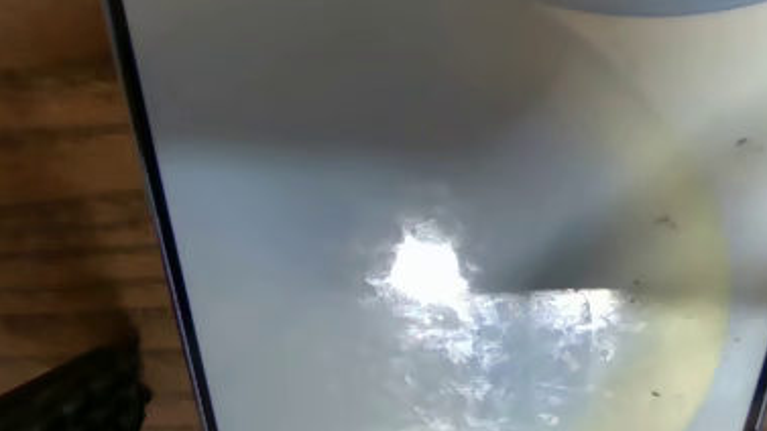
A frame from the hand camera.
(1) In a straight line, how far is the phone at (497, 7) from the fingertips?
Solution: 5.7 centimetres
